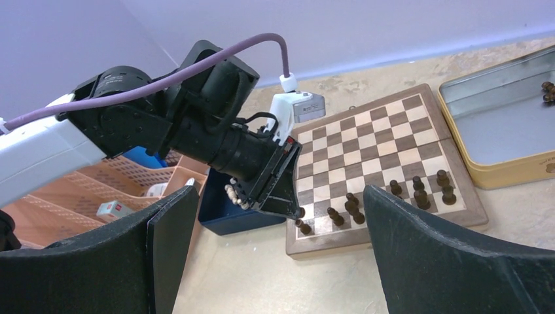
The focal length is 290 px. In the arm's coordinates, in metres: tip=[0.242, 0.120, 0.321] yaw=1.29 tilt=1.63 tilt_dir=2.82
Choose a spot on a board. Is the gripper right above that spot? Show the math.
Board: pixel (384, 142)
Going straight down, the gripper lands: below the picture
Offset right in the picture ≈ 0.046 m
Offset up in the picture ≈ 0.269 m
Picture right, in the arm's axes = (cos(yaw), sin(yaw)) = (cos(1.29), sin(1.29)) = (0.277, 0.961)
Picture up, in the arm's axes = (-sin(yaw), cos(yaw)) = (-0.961, 0.277)
Move = offset right × picture right + offset up × picture up = 0.046 × (0.277, 0.961) + 0.269 × (-0.961, 0.277) = (-0.246, 0.119) m
Goal = tip + move = (0.242, 0.120) + (-0.246, 0.119) = (-0.004, 0.239) m
Length of the move = √((-0.246)² + 0.119²) = 0.273 m
Lined up (within 0.02 m)? 0.273 ≥ 0.02, so no
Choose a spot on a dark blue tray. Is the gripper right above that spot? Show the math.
Dark blue tray: pixel (224, 218)
Going straight down, the gripper lands: below the picture
Offset right in the picture ≈ -0.265 m
Offset up in the picture ≈ 0.192 m
Picture right, in the arm's axes = (cos(yaw), sin(yaw)) = (cos(1.29), sin(1.29)) = (0.277, 0.961)
Picture up, in the arm's axes = (-sin(yaw), cos(yaw)) = (-0.961, 0.277)
Move = offset right × picture right + offset up × picture up = -0.265 × (0.277, 0.961) + 0.192 × (-0.961, 0.277) = (-0.258, -0.201) m
Goal = tip + move = (0.242, 0.120) + (-0.258, -0.201) = (-0.016, -0.081) m
Length of the move = √((-0.258)² + (-0.201)²) = 0.327 m
Lined up (within 0.02 m)? 0.327 ≥ 0.02, so no
